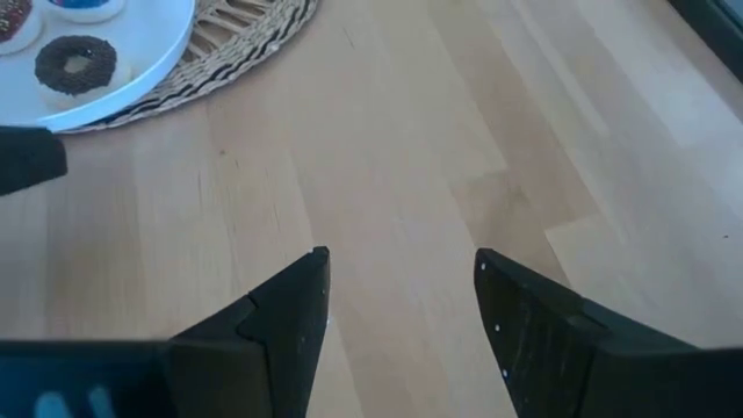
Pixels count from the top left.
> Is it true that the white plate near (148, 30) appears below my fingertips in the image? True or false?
false
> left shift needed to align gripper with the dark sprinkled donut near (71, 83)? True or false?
true
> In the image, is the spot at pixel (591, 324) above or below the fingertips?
below
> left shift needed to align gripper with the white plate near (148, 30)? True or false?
true
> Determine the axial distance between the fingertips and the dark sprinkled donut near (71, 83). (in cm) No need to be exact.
13 centimeters
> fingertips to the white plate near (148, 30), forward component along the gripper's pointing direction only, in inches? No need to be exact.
7 inches
